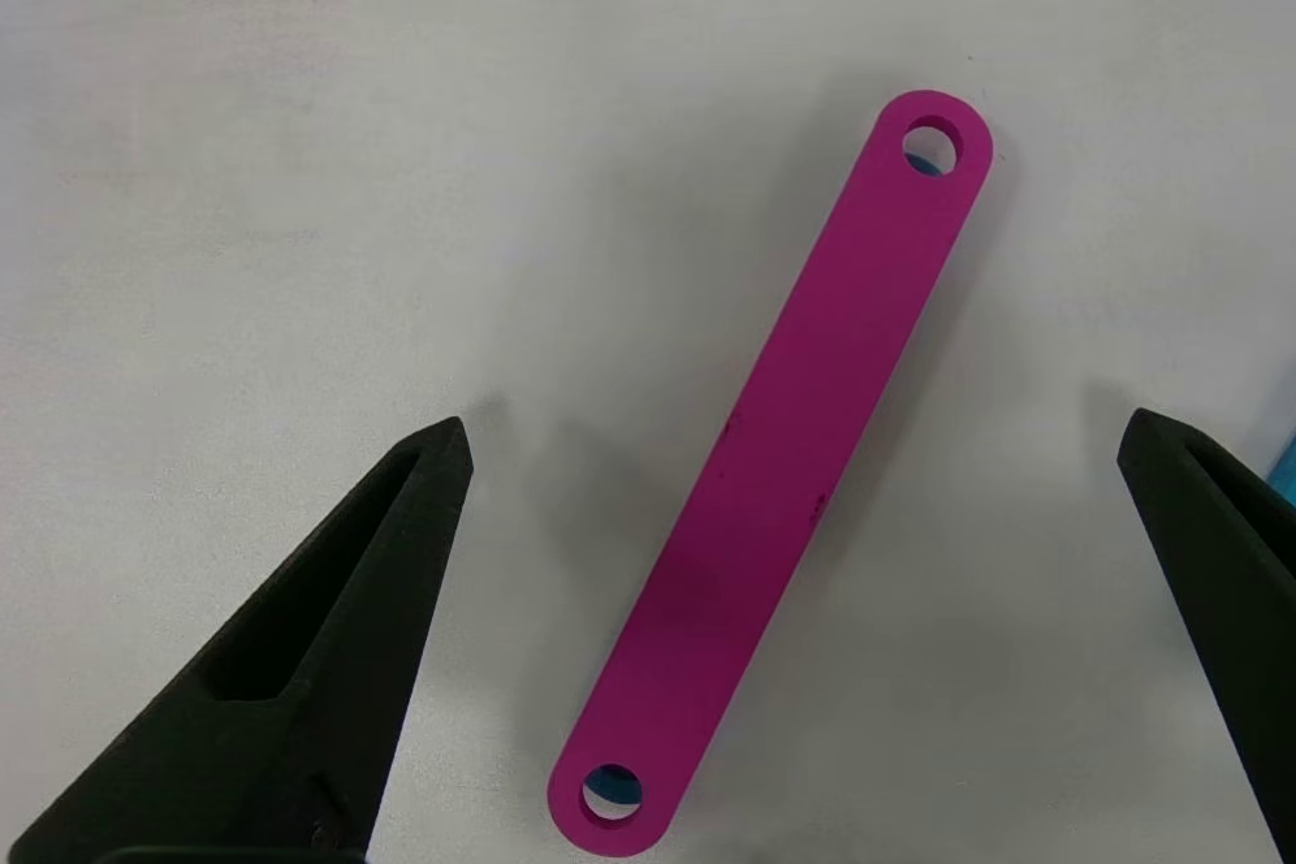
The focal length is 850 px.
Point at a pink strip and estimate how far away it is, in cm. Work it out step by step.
Position in the image: (751, 515)
Edge pixels: (585, 849), (956, 99)
Size in the image = sqrt((956 - 585)**2 + (849 - 99)**2) = 837 px
Physical size ~ 13.2 cm
Distance = focal length * physical size / size in the image = 850 * 13.2 / 837 = 13.4 cm
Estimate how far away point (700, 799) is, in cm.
14.0
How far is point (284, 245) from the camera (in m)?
0.142
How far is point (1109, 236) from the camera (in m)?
0.148
